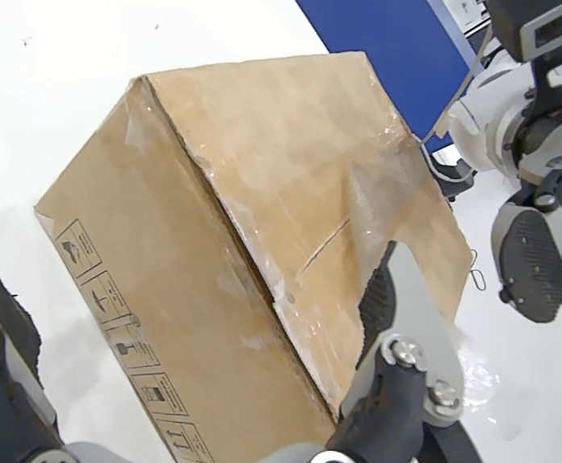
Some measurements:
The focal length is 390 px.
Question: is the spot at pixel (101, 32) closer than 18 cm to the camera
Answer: nope

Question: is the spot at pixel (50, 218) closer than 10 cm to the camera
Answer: nope

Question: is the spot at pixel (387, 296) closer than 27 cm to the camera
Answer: yep

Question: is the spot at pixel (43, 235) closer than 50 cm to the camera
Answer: yep

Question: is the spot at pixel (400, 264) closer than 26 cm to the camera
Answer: yep

